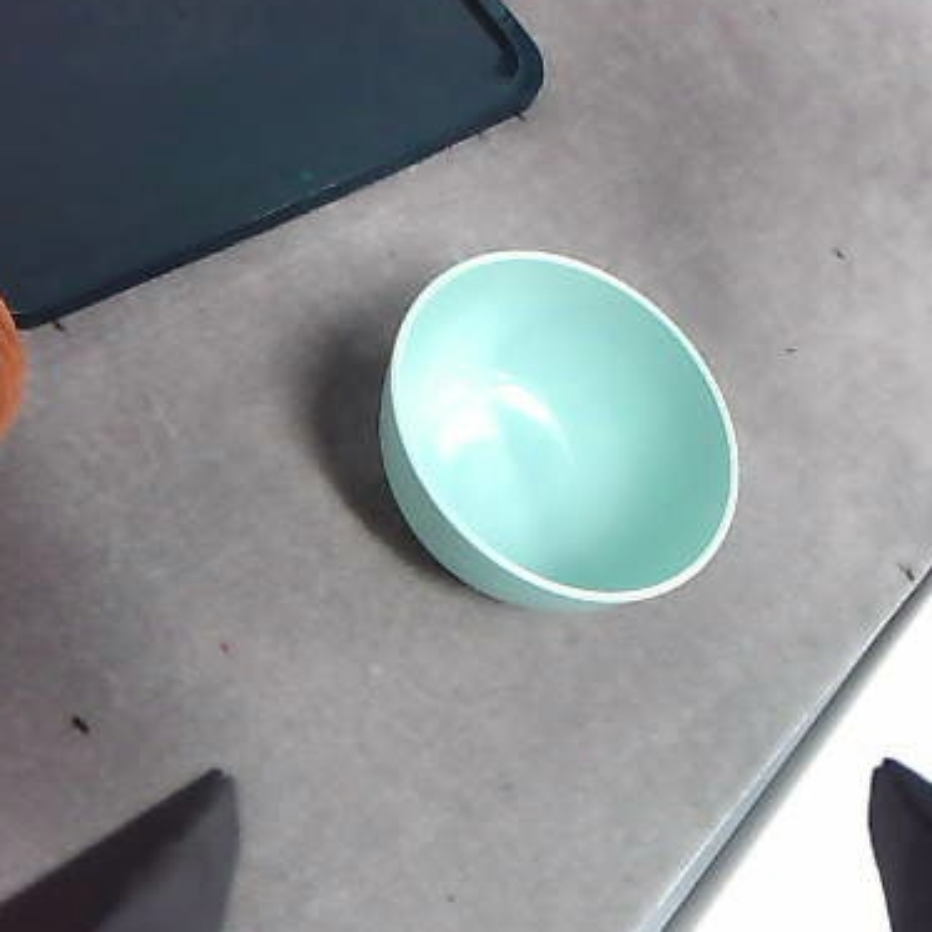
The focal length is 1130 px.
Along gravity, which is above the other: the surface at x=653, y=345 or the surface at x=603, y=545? It's the surface at x=653, y=345.
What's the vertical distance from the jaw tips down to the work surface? The drop is 0.209 metres.
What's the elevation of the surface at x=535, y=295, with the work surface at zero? It's 0.036 metres up.
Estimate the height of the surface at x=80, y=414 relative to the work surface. Its height is 0.000 metres.
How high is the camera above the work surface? The camera is at 0.319 metres.
